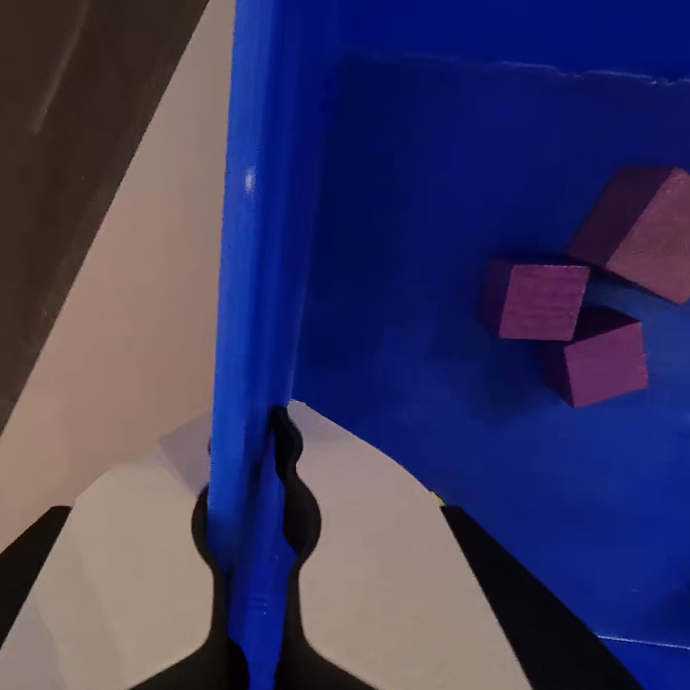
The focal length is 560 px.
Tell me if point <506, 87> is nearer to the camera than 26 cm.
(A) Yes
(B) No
A
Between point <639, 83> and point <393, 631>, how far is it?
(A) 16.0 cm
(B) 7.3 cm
A
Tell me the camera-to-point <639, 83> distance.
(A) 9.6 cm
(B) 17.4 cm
B
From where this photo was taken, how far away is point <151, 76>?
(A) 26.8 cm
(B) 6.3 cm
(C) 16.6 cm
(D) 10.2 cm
C
